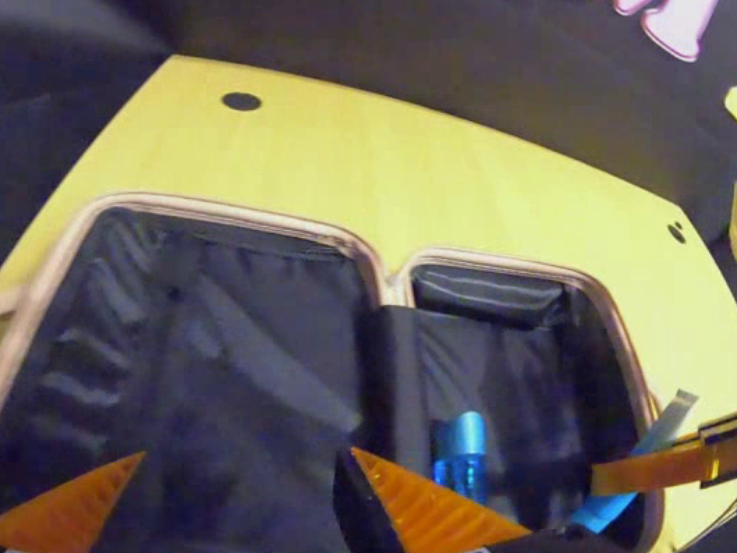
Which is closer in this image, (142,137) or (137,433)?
(137,433)

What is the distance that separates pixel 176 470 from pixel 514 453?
0.250 metres

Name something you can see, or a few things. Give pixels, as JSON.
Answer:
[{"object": "tube", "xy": [608, 510]}]

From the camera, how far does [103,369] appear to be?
0.773 feet

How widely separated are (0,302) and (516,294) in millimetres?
408

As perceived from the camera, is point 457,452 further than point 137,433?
Yes

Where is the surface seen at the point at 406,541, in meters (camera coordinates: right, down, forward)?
(0.013, 0.069, 0.087)

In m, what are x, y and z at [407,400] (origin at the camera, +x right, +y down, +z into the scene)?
(0.027, 0.088, 0.275)

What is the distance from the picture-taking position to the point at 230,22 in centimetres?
52.4

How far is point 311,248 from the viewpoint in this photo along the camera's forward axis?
0.346 metres

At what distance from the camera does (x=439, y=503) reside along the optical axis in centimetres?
10.7

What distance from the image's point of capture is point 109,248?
282mm

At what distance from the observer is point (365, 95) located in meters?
0.663

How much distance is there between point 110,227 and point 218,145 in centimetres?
23.5

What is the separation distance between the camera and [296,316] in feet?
1.027

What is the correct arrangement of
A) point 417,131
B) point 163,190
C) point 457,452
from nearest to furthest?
point 457,452 < point 163,190 < point 417,131

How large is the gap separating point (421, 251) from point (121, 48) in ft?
1.887

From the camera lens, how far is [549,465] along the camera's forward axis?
0.319 meters
